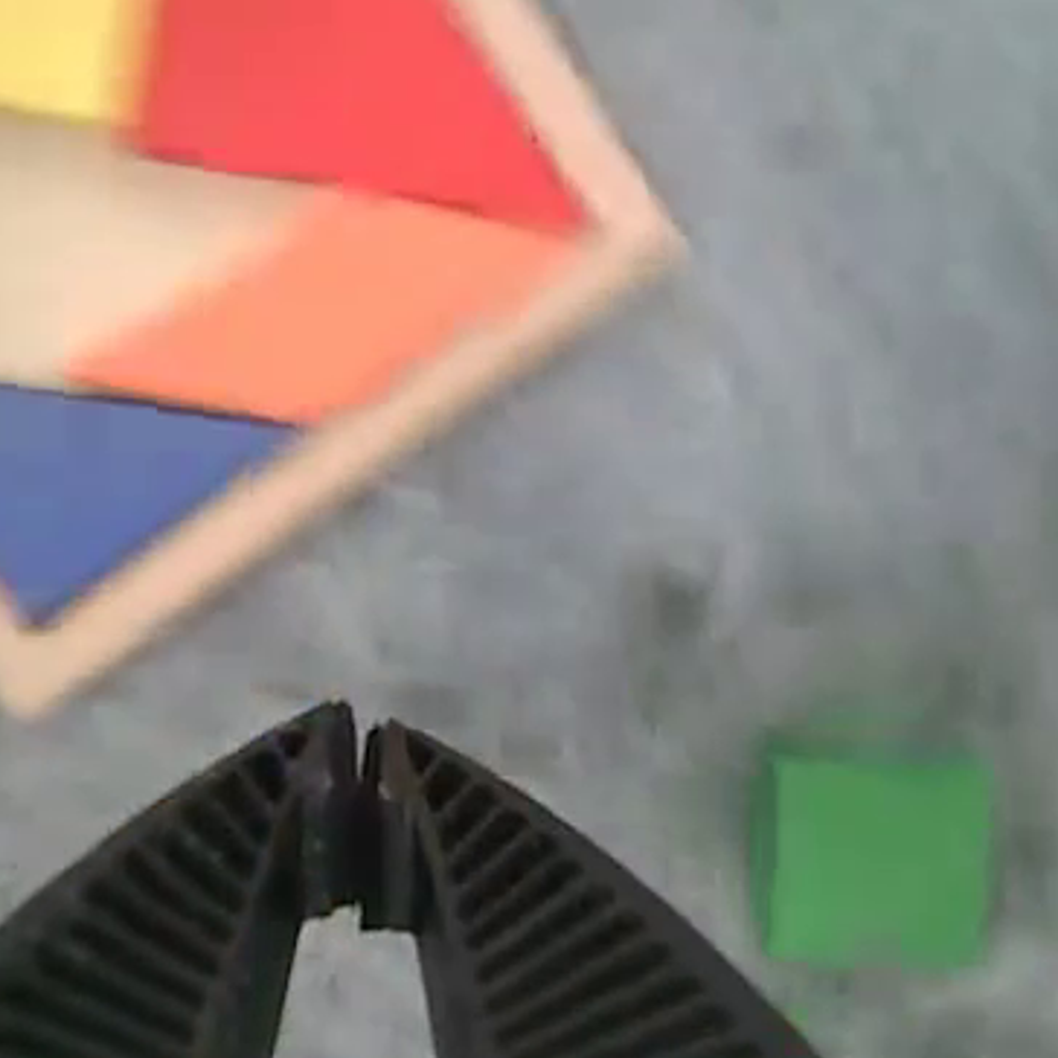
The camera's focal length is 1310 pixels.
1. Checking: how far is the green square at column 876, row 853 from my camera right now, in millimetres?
approximately 215 mm
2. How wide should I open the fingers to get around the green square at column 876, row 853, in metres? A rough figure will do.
approximately 0.04 m
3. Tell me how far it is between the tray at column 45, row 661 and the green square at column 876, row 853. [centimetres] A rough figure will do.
approximately 14 cm
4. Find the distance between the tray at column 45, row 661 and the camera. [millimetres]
approximately 198 mm
